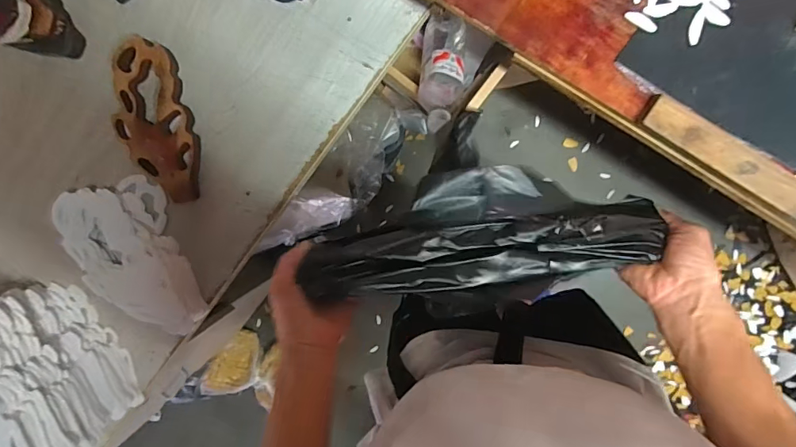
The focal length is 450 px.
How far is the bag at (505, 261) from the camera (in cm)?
46.9
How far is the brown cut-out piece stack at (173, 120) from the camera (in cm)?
63.1
